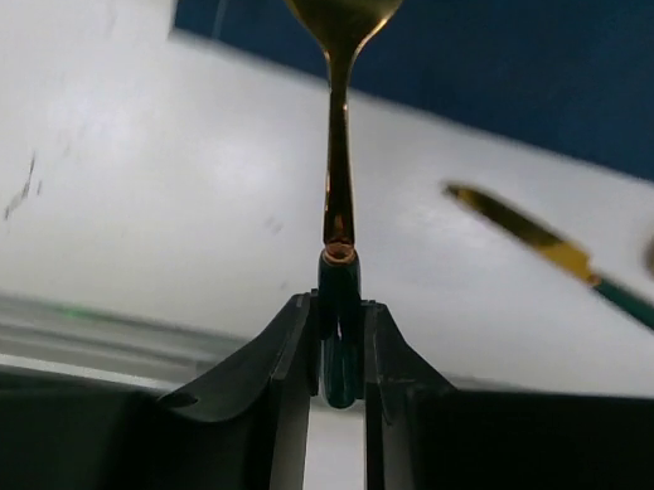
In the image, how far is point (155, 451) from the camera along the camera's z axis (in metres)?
0.033

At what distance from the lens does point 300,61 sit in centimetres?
21.8

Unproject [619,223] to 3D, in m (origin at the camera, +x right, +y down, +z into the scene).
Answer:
(0.165, -0.012, 0.269)

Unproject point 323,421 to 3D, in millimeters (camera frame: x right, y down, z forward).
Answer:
(0, 15, 41)

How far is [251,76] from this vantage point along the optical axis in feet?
0.735

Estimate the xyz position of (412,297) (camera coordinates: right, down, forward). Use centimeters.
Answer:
(5.2, 3.2, 29.5)

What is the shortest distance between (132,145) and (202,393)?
7.50 inches

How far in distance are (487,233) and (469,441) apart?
0.253 meters

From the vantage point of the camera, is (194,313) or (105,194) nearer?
(105,194)

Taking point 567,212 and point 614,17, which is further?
point 567,212

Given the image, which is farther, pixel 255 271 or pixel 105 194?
pixel 255 271

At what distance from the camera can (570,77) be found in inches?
8.79

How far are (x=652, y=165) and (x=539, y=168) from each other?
60 mm

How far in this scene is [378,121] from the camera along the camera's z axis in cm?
23.6

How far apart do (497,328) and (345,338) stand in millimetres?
228

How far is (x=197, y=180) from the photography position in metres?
0.251

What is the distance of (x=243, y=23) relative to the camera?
0.210 meters

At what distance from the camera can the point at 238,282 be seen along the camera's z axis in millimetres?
286

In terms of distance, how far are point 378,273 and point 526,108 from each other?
11.7 cm

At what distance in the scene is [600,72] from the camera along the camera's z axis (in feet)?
0.730

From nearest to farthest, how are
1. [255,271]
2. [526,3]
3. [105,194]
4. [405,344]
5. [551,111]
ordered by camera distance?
[405,344], [526,3], [551,111], [105,194], [255,271]

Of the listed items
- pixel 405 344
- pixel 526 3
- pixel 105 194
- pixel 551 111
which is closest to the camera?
pixel 405 344

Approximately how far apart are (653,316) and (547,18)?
0.674 ft
